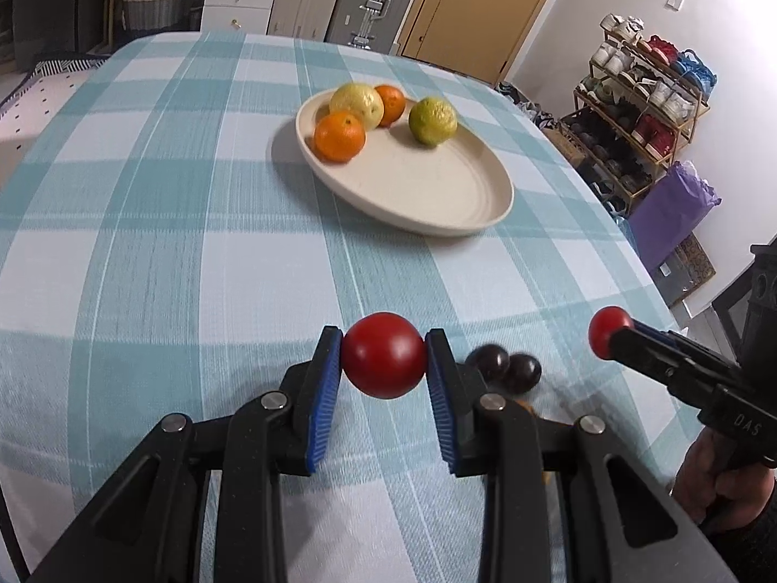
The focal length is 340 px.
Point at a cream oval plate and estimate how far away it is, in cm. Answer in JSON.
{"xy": [426, 181], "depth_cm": 32.6}
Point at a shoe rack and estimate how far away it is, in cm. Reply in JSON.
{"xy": [645, 98], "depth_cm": 126.0}
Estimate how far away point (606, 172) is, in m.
1.611
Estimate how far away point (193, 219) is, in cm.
21.1
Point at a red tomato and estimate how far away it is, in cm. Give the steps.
Location: (385, 345)
Opposite edges: (349, 380), (418, 332)
Apparent size = √((418 - 349)² + (380 - 332)²) = 84 px
Real size ≈ 2.8 cm
Depth = focal length × real size / apparent size = 340 × 2.8 / 84 = 11.3 cm
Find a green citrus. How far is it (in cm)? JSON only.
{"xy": [432, 120], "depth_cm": 34.0}
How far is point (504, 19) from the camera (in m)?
2.128
